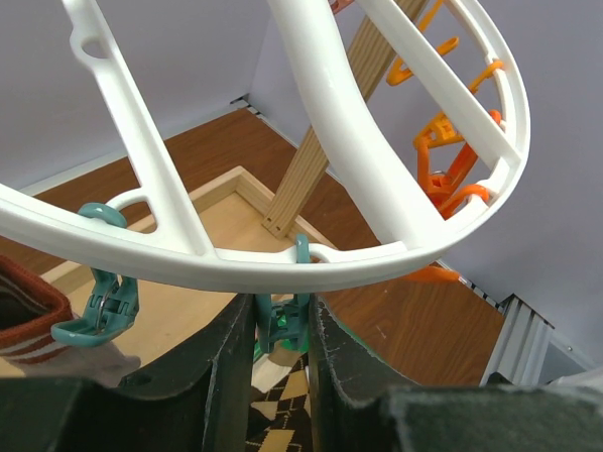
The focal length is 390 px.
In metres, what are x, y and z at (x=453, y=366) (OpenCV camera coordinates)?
(0.251, 0.233, 0.640)

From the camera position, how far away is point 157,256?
0.103 m

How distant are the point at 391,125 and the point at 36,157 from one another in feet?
2.001

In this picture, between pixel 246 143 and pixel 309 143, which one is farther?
pixel 246 143

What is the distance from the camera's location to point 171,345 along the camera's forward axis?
511mm

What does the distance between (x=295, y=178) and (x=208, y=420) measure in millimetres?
528

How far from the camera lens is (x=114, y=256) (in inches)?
4.01

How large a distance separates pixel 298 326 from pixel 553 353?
2.565ft

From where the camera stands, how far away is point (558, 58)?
56.1 cm

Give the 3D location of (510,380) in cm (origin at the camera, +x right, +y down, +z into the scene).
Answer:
(35.3, 26.1, 65.0)

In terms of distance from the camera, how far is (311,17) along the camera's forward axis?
0.527ft

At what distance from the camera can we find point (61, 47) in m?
0.518

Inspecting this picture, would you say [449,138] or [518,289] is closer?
[449,138]

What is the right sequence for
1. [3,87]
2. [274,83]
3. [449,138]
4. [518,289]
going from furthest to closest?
1. [274,83]
2. [518,289]
3. [3,87]
4. [449,138]

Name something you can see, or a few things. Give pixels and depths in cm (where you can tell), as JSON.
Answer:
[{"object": "teal peg", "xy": [281, 333], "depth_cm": 14.0}, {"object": "hanger", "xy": [175, 257]}]

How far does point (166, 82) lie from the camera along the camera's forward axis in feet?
2.332

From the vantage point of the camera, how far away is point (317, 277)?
4.61 inches

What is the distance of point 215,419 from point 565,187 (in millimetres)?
722
